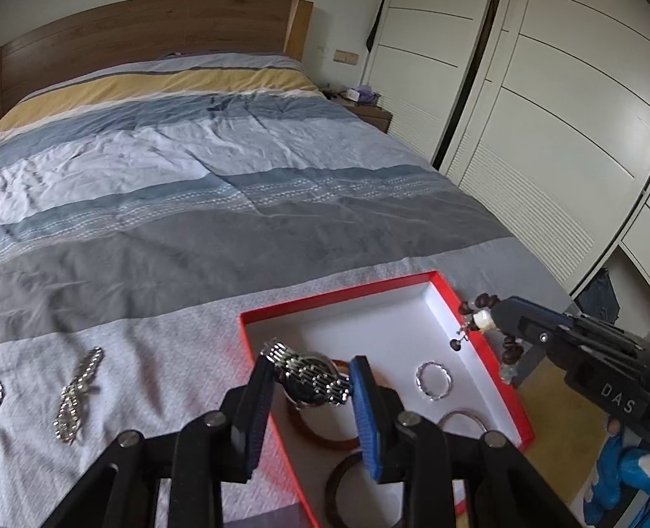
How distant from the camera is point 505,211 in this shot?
1105 mm

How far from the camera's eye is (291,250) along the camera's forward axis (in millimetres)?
326

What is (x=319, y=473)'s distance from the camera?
168mm

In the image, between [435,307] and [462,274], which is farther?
[462,274]

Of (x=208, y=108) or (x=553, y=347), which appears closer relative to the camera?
(x=553, y=347)

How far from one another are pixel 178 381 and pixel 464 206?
57.1 cm

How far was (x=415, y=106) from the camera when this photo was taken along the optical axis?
55.34 inches

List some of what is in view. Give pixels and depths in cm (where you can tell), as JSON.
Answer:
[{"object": "dark bangle", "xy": [355, 505]}, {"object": "silver metal watch", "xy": [310, 379], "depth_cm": 10.8}, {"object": "silver chain bracelet", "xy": [76, 395]}, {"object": "red box", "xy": [498, 386]}, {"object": "small silver ring bracelet", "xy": [434, 381]}]

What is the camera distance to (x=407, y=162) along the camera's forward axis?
644mm

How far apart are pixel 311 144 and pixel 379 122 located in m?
1.170

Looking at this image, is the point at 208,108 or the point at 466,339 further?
the point at 208,108

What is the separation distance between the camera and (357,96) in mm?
1534

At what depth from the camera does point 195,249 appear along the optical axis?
0.298 metres

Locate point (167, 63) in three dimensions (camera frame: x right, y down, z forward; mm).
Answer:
(-660, -890, 908)

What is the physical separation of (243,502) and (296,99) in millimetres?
1115

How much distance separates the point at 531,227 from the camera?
100.4 centimetres

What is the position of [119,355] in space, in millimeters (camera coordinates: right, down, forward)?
(-171, 73, 191)

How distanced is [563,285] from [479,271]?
2.969ft
